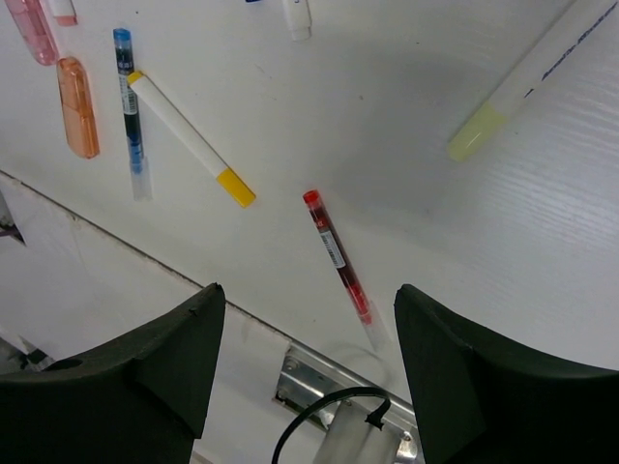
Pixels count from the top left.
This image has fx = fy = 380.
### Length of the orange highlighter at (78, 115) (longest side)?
Approx. 8.2 centimeters

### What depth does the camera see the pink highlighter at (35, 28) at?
Approx. 28.1 centimeters

